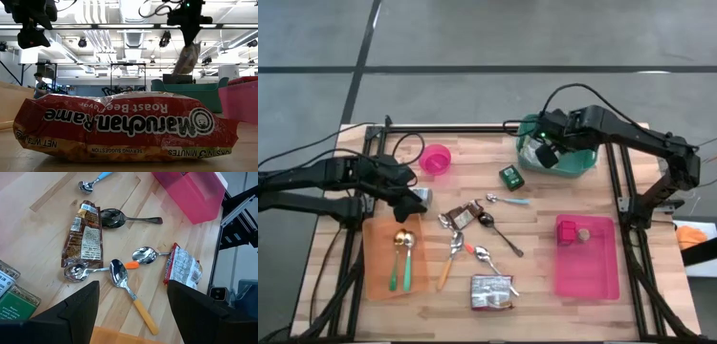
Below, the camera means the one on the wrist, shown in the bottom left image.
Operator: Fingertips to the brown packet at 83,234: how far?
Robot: Roughly 205 mm.
